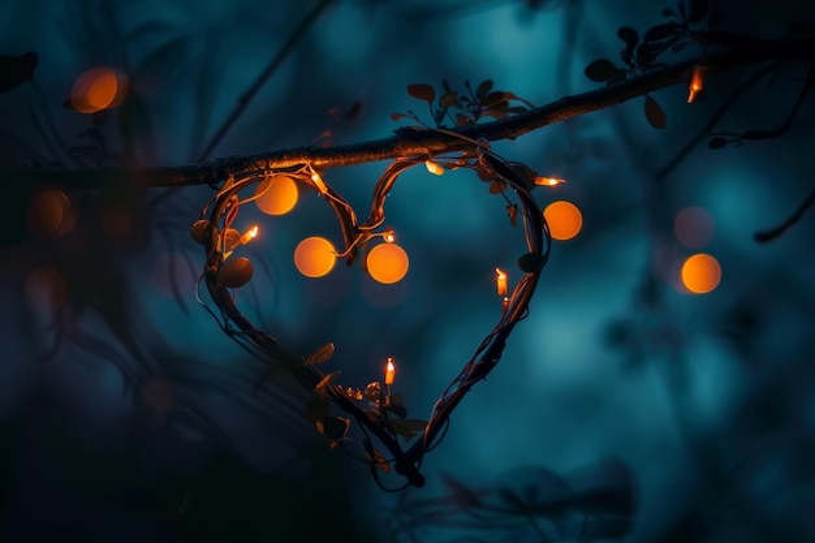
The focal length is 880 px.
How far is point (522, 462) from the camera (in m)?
0.60
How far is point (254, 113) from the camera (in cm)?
61.4
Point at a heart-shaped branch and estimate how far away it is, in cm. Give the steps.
Location: (357, 240)
Endpoints: (211, 297), (529, 300)
Size in pixels = √((529 - 211)² + (300 - 297)²) = 318 px
Physical size ≈ 18.5 cm
Distance = focal length · physical size / size in pixels = 880 · 18.5 / 318 = 51.2 cm
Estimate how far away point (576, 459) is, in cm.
59.5
